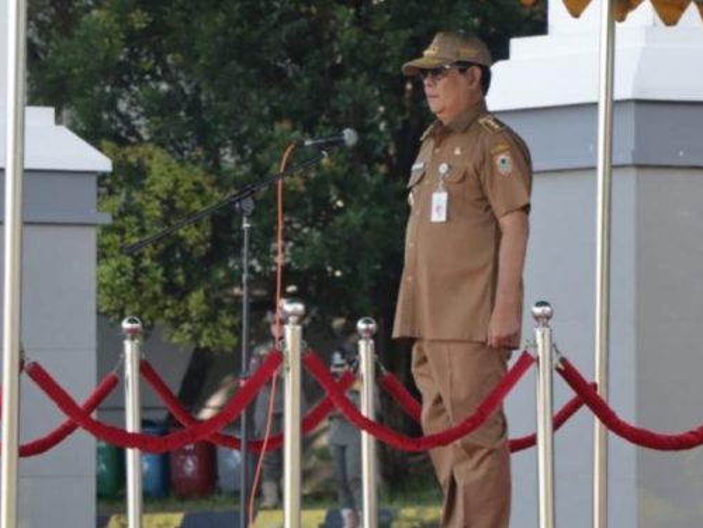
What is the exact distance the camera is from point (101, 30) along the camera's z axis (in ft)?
99.4

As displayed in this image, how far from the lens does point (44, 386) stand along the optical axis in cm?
1206

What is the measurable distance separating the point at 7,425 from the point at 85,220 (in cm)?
481

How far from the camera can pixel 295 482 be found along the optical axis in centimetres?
1210

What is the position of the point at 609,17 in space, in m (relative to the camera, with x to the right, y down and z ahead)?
(0.90, -0.86, 13.16)

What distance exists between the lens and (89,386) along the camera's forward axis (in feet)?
52.5

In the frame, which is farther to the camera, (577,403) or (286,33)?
(286,33)

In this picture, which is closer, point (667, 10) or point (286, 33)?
point (667, 10)

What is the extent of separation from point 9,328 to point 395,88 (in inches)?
776

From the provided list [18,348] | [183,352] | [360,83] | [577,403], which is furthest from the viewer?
[183,352]

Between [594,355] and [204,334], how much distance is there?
17.4 metres

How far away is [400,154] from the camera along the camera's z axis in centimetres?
3150

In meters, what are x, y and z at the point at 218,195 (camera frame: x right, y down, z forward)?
(-1.08, -0.56, 30.71)

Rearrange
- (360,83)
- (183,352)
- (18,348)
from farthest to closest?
(183,352) > (360,83) > (18,348)

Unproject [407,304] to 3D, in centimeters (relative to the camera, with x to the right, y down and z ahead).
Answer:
(19, 14, 1288)

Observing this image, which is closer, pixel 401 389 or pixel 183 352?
pixel 401 389

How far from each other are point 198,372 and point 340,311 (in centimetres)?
458

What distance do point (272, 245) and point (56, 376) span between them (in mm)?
15014

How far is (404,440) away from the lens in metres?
12.4

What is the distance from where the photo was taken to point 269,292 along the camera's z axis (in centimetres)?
3256

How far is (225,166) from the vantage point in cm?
3078

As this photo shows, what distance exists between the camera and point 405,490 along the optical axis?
3239 cm

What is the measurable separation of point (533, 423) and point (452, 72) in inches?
87.5
